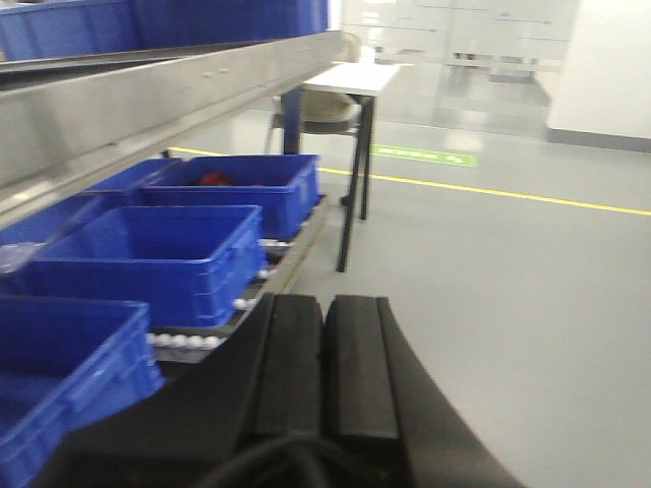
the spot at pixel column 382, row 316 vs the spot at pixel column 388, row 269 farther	The spot at pixel column 388, row 269
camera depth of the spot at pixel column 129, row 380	82 centimeters
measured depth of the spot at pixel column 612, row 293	201 centimeters
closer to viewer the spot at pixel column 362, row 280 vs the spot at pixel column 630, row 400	The spot at pixel column 630, row 400
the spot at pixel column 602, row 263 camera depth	224 centimeters
